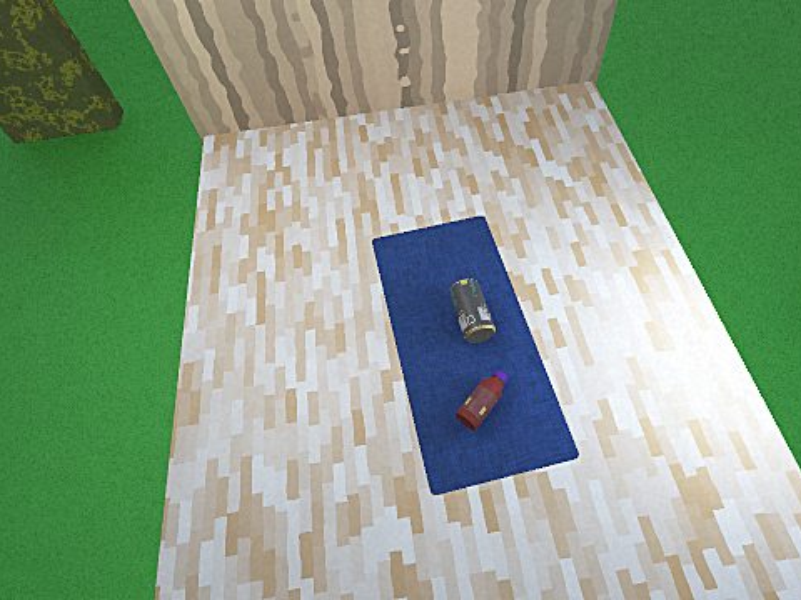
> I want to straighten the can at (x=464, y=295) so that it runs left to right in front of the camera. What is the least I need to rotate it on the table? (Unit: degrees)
77°
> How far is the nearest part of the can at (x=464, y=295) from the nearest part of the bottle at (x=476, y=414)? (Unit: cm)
8 centimeters
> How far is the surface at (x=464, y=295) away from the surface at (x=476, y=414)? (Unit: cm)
24 centimeters
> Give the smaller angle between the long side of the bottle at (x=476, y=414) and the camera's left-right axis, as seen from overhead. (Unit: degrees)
50°
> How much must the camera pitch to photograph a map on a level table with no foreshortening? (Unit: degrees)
32°
